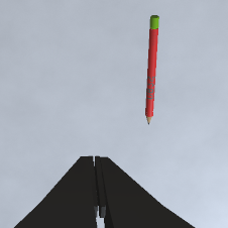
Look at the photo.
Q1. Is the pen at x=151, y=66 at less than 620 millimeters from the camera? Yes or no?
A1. yes

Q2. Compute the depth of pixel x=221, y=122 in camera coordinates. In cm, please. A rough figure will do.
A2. 40 centimeters

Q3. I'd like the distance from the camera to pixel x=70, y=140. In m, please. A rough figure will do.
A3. 0.40 meters

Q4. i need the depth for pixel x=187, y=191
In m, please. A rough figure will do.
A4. 0.44 meters

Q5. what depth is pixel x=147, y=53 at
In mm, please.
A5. 355 millimeters

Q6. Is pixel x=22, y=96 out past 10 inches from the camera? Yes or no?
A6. yes

